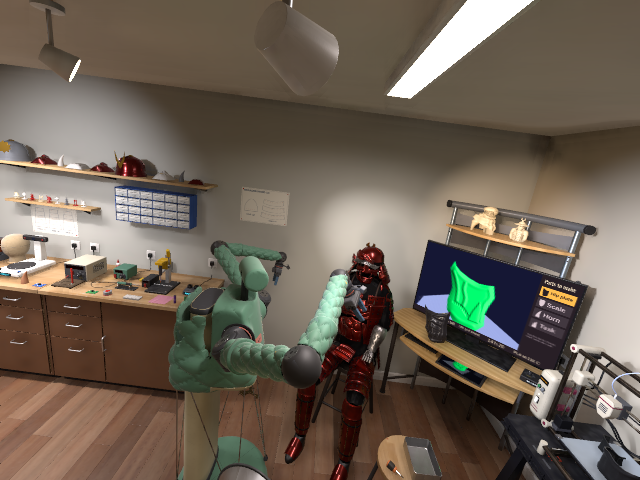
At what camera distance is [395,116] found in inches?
94.51

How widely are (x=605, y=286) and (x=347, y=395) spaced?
1.729 meters

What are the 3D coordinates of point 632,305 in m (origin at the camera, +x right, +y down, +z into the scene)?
(1.725, 0.362, 1.630)

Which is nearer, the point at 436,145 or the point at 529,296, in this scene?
the point at 529,296

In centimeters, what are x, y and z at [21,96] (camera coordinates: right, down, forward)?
(-247.4, -118.9, 244.7)

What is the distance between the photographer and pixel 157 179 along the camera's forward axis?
2.395 meters

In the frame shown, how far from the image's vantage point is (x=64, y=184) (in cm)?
262.3

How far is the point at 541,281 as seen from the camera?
6.367ft

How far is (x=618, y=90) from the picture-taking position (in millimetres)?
1215

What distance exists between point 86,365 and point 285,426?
1.695 metres

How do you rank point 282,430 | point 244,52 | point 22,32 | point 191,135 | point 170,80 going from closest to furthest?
point 244,52
point 22,32
point 170,80
point 282,430
point 191,135

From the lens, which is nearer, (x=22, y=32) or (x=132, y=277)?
(x=22, y=32)

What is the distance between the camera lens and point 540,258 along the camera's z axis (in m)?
2.166

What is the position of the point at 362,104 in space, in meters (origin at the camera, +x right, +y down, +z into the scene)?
(0.307, -0.980, 2.136)

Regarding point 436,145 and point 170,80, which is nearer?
point 170,80

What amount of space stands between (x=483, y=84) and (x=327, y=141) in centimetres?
130.7

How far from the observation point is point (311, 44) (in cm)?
44.1

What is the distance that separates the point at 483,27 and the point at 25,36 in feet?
7.169

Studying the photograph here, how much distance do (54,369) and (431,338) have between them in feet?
10.095

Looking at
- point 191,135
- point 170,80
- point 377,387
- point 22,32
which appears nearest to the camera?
point 22,32

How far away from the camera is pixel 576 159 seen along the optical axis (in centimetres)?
212.5

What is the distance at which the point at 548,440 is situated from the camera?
5.032 ft

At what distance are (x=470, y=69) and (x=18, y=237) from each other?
11.578ft
